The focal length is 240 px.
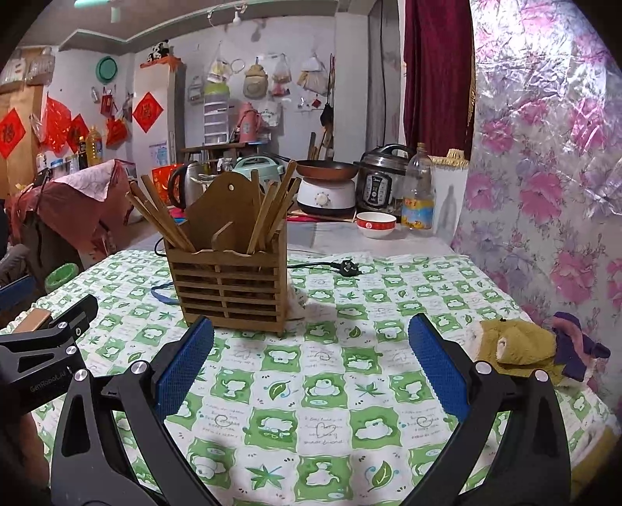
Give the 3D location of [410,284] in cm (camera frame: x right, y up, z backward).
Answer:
(18.1, -6.4, -40.6)

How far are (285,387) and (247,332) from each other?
10.3 centimetres

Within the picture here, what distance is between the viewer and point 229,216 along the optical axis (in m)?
0.29

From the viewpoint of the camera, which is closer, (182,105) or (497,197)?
(497,197)

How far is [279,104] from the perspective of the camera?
203.7 cm

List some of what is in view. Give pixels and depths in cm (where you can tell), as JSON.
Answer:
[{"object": "plush toy", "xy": [517, 346]}, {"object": "plug", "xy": [348, 267], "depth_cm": 44.7}]

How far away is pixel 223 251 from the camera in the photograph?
0.822 feet

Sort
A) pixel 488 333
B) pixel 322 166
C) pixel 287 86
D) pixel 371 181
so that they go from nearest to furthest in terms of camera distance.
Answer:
1. pixel 488 333
2. pixel 371 181
3. pixel 322 166
4. pixel 287 86

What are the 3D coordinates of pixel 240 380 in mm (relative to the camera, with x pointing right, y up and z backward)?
(-75, -137, -217)

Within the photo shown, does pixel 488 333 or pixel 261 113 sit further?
pixel 261 113

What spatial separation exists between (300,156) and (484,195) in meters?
2.06

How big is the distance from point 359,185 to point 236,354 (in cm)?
77.9

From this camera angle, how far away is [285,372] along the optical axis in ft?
0.75

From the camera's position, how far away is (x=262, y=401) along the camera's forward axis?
0.19 metres

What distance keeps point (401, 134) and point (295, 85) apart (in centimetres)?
144.5

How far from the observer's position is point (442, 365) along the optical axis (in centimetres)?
7.2

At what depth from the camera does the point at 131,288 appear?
0.36 meters

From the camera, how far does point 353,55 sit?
165.2cm
